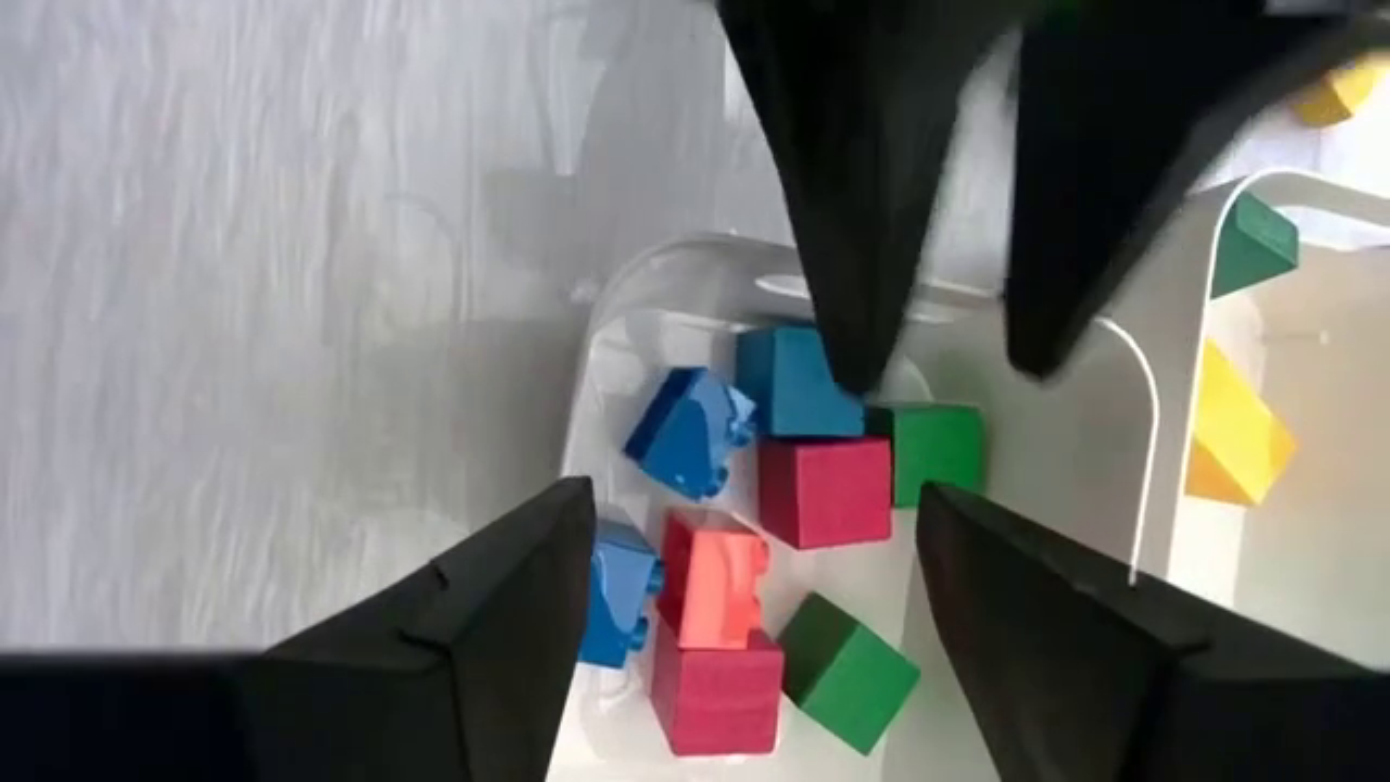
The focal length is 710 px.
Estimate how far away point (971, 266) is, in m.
0.249
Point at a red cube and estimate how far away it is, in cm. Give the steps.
Location: (822, 476)
Edges: (759, 494), (891, 494)
Span in the image = 891 − 759 = 132 px
Physical span ≈ 4.0 cm
Depth = focal length × physical span ÷ span in the image = 710 × 4.0 ÷ 132 = 21.5 cm
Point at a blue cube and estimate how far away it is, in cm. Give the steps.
Location: (785, 379)
Edges: (800, 326), (800, 435)
Span in the image = 435 − 326 = 109 px
Physical span ≈ 3.1 cm
Depth = focal length × physical span ÷ span in the image = 710 × 3.1 ÷ 109 = 20.2 cm
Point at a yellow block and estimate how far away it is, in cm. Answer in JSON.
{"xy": [1243, 442], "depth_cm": 24.2}
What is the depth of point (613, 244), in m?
0.217
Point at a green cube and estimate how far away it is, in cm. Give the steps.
Location: (848, 674)
Edges: (783, 632), (896, 714)
Span in the image = √((896 − 783)² + (714 − 632)²) = 140 px
Physical span ≈ 4.1 cm
Depth = focal length × physical span ÷ span in the image = 710 × 4.1 ÷ 140 = 20.8 cm
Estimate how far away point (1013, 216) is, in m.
0.150
